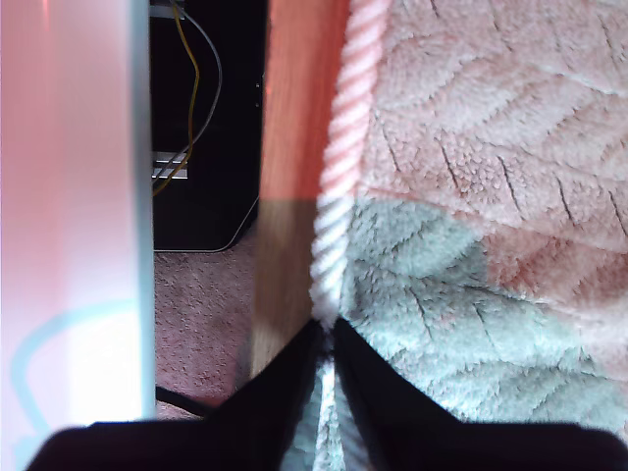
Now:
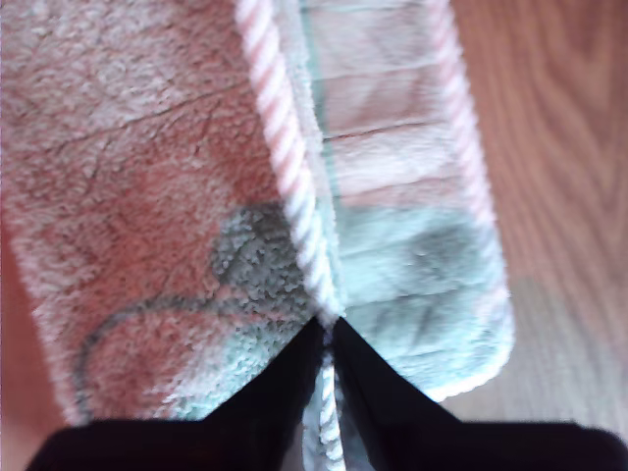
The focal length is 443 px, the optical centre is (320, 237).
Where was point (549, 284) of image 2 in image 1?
out of view
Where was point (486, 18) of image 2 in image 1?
out of view
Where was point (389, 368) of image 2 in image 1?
on the gripper
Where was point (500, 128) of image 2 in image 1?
out of view
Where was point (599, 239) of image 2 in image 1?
out of view
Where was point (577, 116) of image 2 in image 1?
out of view
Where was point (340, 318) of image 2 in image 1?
on the gripper
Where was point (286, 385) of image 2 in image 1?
on the gripper
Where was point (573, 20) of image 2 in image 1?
out of view
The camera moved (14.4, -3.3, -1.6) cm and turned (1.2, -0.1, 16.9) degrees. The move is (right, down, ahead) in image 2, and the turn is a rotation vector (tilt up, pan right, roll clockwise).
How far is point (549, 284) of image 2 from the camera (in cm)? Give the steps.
In image 1: out of view, so can't triangulate
Estimated depth ≈ 18.0 cm
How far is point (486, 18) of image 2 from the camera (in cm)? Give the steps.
In image 1: out of view, so can't triangulate
Estimated depth ≈ 15.8 cm
